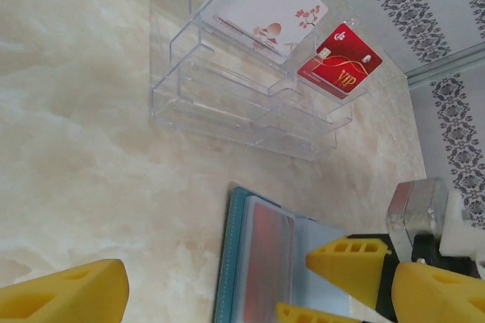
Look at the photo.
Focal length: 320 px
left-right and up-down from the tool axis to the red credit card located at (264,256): right: 0.3 cm; down: 10.1 cm
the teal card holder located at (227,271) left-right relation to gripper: left
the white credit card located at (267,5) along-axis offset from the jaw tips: 16.7 cm
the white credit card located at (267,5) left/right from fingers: right: 0.4 cm
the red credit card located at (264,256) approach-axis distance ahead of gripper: 11.8 cm
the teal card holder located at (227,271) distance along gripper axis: 9.6 cm
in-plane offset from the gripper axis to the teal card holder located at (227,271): left: 2.2 cm; down: 9.5 cm
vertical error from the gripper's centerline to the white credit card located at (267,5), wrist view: up: 7.0 cm
